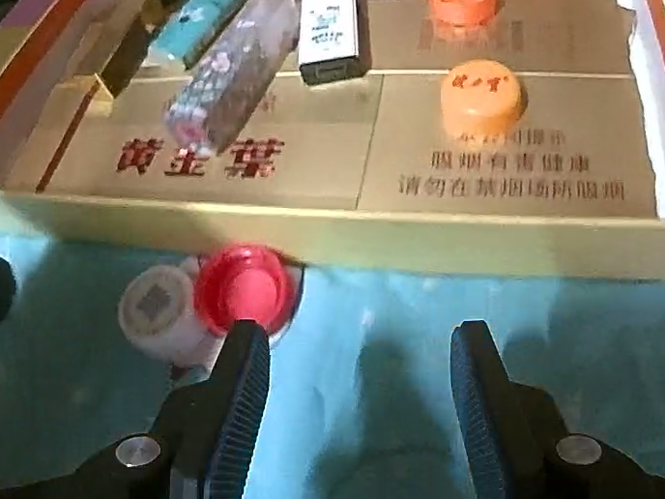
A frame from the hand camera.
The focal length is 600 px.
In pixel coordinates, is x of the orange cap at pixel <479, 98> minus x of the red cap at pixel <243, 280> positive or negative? positive
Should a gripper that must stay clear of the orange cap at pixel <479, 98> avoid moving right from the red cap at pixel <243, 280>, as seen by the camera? yes
